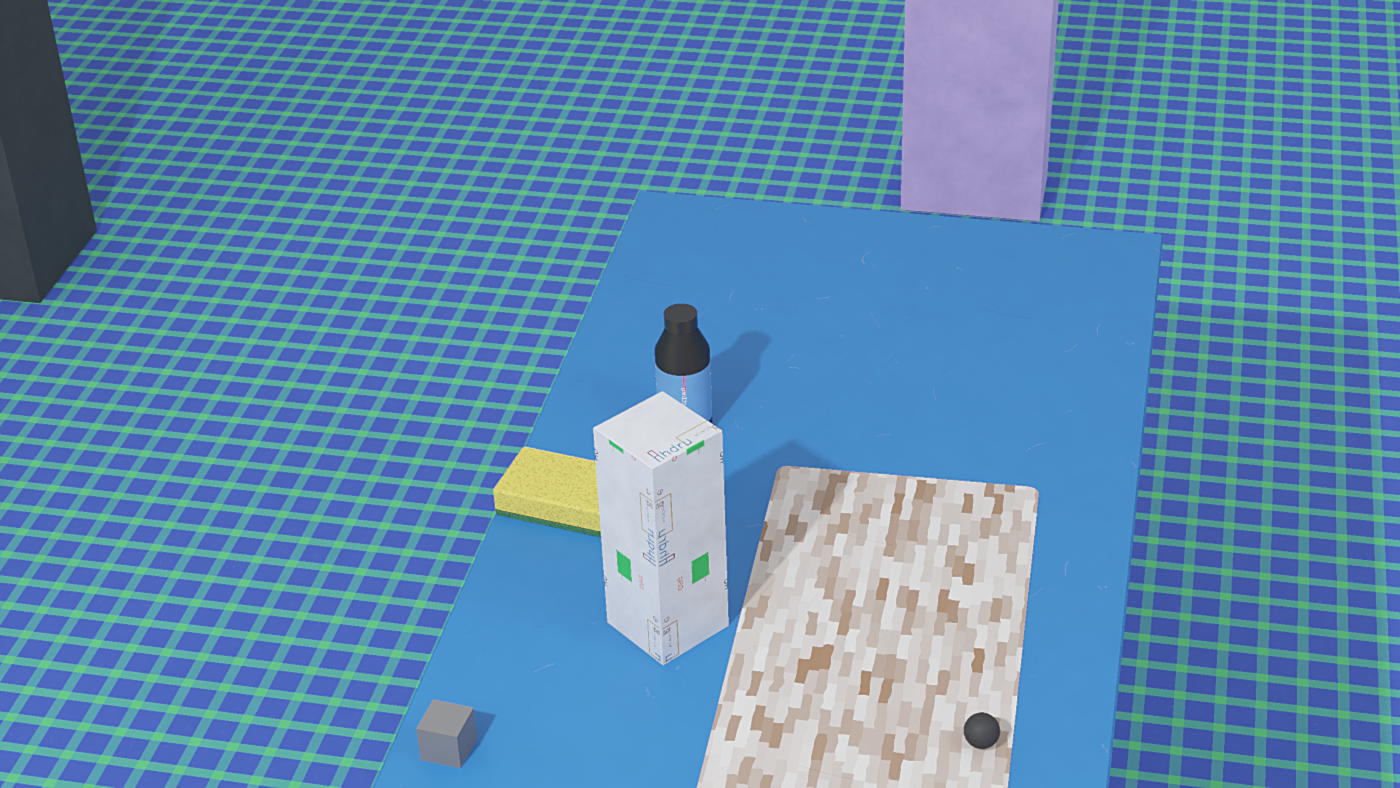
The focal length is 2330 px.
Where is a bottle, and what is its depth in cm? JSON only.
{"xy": [684, 360], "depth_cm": 206.1}
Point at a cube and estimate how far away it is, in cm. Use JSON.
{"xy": [446, 733], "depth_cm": 177.2}
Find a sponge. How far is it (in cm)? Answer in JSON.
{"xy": [550, 491], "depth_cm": 201.6}
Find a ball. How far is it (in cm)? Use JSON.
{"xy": [981, 730], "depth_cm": 176.9}
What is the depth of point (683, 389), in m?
2.08
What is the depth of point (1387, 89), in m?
3.85
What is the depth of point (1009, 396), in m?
2.16
